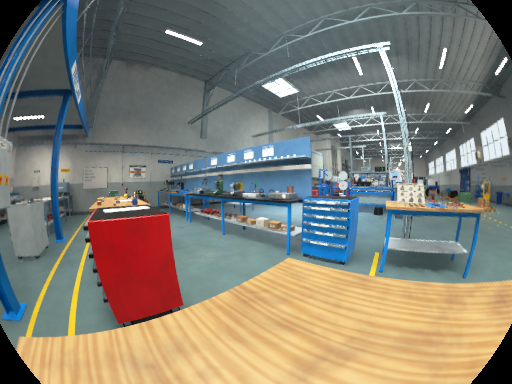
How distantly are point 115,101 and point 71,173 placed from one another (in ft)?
12.15

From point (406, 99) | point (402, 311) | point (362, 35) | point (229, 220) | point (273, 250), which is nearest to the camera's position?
point (402, 311)

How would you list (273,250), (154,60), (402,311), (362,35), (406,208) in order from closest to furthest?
(402,311) → (406,208) → (273,250) → (362,35) → (154,60)

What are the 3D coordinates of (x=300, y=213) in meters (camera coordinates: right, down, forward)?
(1.657, 0.801, 6.284)

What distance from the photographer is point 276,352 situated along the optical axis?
0.17 meters

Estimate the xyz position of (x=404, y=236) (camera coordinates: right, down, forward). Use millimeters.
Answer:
(2917, 874, 2449)

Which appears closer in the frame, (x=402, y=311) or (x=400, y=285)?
(x=402, y=311)

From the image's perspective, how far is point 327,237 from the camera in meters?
2.15

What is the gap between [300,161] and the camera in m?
3.07

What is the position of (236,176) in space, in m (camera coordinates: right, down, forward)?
(-0.485, -0.385, 4.281)

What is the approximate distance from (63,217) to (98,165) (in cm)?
268.6

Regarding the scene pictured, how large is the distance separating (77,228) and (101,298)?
384.9 centimetres

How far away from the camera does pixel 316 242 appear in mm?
2221

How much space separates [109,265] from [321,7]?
8.05 meters

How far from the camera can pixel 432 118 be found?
9.01 m

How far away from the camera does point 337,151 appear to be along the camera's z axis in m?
21.42

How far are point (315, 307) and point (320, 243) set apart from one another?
2.11m

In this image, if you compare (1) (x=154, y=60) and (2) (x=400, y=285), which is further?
(1) (x=154, y=60)

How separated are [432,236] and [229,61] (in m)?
10.25

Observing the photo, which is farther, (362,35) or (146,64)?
(146,64)

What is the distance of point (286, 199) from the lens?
2651mm

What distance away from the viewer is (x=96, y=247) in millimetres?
694

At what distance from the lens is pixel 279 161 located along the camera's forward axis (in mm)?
3391
